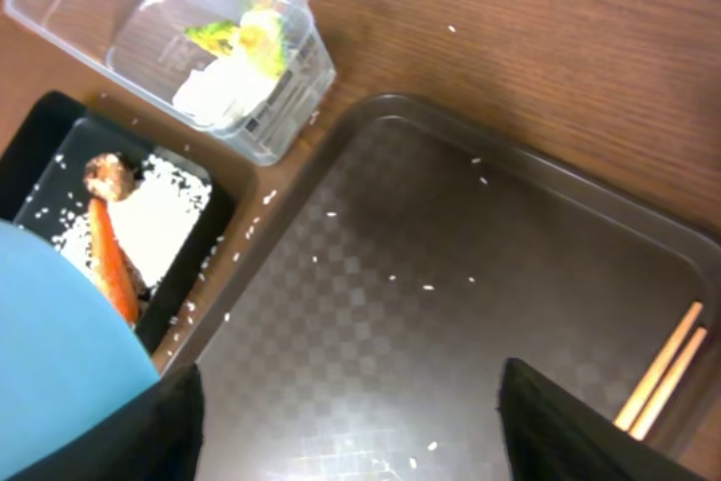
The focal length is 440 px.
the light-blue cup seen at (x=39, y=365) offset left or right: Left by 51 millimetres.
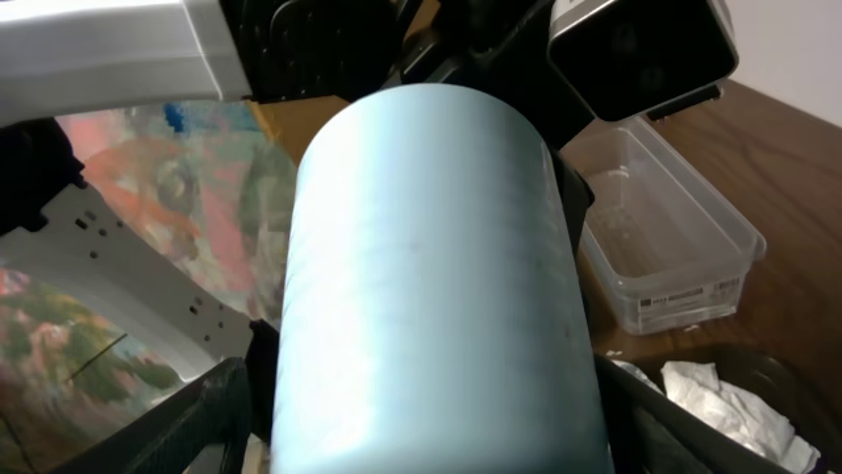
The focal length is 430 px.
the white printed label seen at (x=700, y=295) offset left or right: Right by 266 millimetres.
